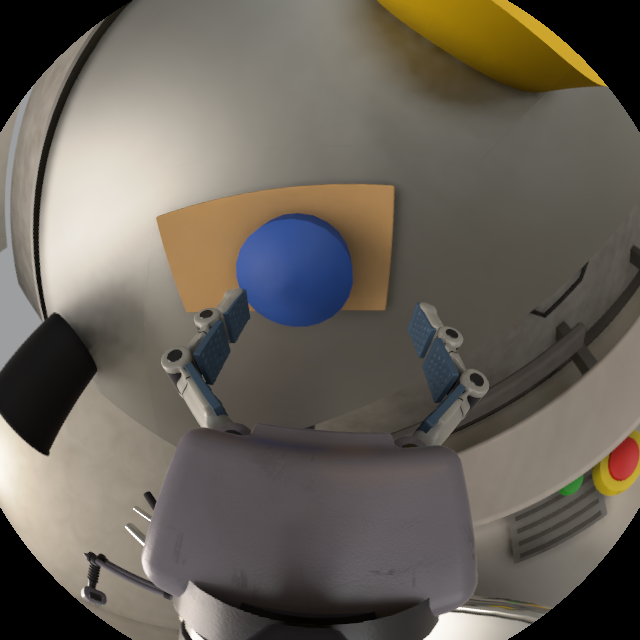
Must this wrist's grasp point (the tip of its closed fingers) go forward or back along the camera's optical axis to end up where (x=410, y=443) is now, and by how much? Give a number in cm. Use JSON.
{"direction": "back", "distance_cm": 8.1}

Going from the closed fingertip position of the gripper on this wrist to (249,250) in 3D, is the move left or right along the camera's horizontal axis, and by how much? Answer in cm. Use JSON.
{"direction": "left", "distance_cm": 5.9}

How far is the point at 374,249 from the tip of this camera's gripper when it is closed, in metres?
0.08

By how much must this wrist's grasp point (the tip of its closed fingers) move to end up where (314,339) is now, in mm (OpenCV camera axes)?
(-13, 30, 117)

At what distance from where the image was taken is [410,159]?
0.454 feet

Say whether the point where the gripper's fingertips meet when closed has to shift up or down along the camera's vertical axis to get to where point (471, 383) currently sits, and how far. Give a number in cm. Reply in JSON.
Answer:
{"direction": "down", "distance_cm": 3.4}

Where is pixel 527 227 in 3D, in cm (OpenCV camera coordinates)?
(22.0, -9.8, 14.9)

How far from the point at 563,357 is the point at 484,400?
0.780 feet

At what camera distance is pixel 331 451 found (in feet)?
0.15

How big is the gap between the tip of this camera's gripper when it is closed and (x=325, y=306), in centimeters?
3.3

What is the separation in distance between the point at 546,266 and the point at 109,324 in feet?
2.22

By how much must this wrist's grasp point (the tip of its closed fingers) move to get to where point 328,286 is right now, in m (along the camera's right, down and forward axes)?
(0.000, -0.017, 0.021)

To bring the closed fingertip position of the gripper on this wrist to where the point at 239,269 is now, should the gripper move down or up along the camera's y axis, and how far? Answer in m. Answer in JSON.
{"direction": "up", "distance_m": 0.033}

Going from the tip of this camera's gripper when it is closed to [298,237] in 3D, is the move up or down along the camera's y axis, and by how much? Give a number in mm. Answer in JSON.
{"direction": "up", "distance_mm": 49}

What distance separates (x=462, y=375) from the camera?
82 mm

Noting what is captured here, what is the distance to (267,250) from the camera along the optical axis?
148 mm

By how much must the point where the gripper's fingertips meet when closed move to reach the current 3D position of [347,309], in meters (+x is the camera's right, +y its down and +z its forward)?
(0.021, -0.003, 0.080)

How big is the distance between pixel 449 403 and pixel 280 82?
239mm

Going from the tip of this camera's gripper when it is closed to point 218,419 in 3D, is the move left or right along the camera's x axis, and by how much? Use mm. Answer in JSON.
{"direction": "left", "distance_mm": 43}

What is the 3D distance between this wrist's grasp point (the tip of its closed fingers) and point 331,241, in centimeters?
5.0
